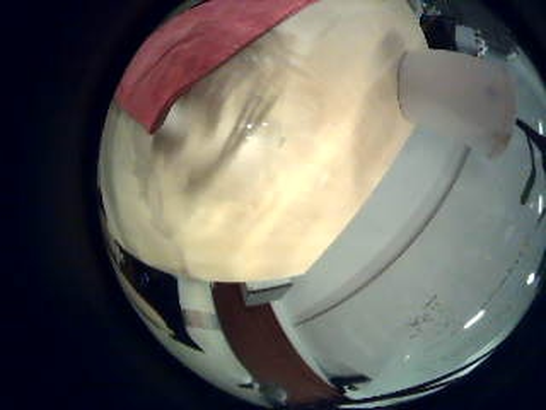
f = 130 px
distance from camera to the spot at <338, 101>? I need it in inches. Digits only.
5.9
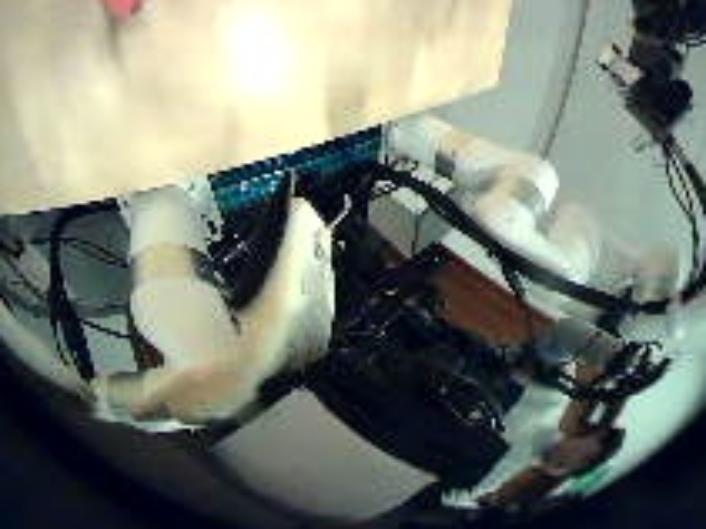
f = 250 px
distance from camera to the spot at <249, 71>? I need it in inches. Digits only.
8.2
